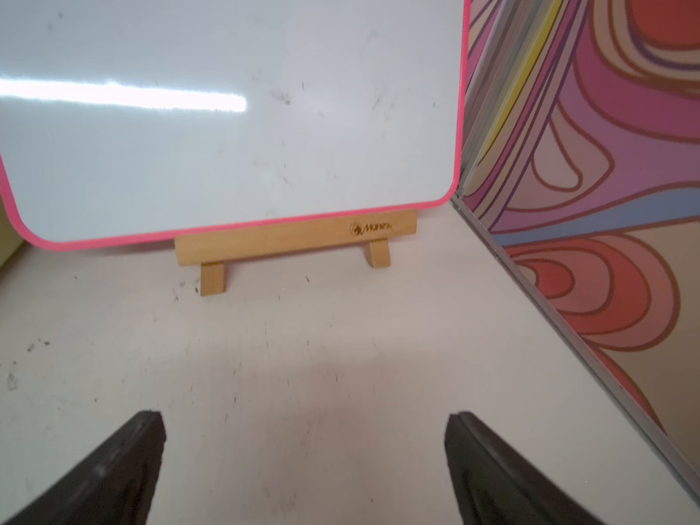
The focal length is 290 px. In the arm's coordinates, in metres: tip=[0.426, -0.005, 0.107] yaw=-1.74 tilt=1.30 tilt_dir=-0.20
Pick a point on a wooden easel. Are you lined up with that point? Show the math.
Wooden easel: pixel (294, 239)
Spot straight below the gripper: (294, 503)
Error right in the image ≈ -0.009 m
Error up in the image ≈ 0.144 m
Image right, in the arm's axes = (cos(yaw), sin(yaw)) = (cos(-1.74), sin(-1.74)) = (-0.168, -0.986)
Image up, in the arm's axes = (-sin(yaw), cos(yaw)) = (0.986, -0.168)
Move = error right × image right + error up × image up = -0.009 × (-0.168, -0.986) + 0.144 × (0.986, -0.168) = (0.143, -0.015) m
Goal = tip + move = (0.426, -0.005) + (0.143, -0.015) = (0.569, -0.020) m
Distance to move = √(0.143² + (-0.015)²) = 0.144 m
Lined up (within 0.02 m)? 0.144 ≥ 0.02, so no
